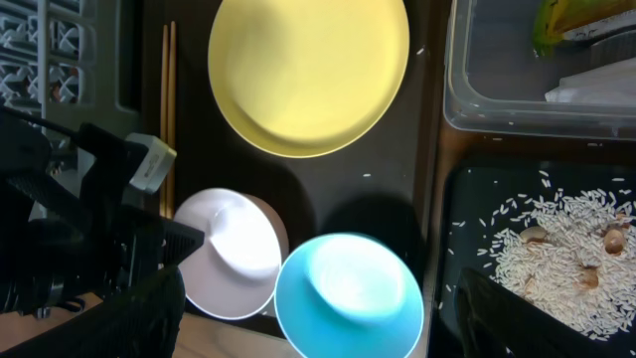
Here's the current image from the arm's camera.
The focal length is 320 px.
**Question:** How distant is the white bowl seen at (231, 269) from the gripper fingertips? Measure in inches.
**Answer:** 10.4 inches

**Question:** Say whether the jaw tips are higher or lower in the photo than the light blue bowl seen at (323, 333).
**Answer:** higher

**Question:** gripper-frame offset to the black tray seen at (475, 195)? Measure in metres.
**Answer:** 0.131 metres right, 0.052 metres down, 0.163 metres forward

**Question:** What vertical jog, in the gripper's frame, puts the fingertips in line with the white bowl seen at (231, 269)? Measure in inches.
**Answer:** 6.1 inches down

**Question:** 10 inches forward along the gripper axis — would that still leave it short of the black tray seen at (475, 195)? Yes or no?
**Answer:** no

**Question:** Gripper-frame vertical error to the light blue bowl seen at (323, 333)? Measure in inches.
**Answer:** 6.8 inches down

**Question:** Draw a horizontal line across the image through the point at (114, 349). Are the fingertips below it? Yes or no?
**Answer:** no

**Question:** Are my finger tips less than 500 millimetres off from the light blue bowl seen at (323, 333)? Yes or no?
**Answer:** yes

